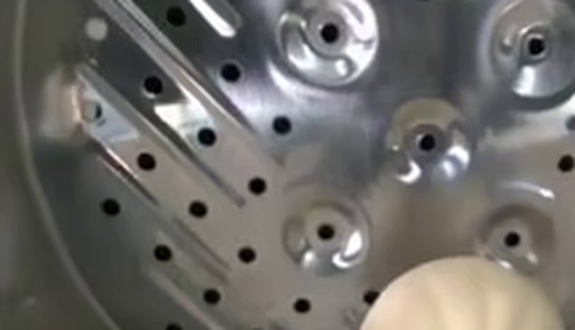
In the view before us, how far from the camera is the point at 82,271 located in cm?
25.5

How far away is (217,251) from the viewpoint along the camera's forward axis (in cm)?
25.8

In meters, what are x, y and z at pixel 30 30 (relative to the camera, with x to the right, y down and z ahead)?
(-0.080, -0.042, 0.235)

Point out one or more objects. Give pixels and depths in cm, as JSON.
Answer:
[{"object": "steamer", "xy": [420, 108], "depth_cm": 23.3}]

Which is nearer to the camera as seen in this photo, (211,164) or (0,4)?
(0,4)

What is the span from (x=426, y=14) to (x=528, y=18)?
0.04 m

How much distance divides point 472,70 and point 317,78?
5.5 cm

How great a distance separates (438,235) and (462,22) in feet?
0.26

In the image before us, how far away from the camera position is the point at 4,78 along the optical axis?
23.2 centimetres

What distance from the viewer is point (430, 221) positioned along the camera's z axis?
243mm

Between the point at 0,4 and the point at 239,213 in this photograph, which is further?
the point at 239,213

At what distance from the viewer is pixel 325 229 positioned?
252 mm

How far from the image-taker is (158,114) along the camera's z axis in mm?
248

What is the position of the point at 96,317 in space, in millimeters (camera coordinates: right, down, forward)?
(-68, 56, 255)

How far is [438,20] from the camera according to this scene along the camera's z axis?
22.4cm

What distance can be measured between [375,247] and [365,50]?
7.4 cm

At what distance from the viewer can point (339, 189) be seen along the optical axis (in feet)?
0.81
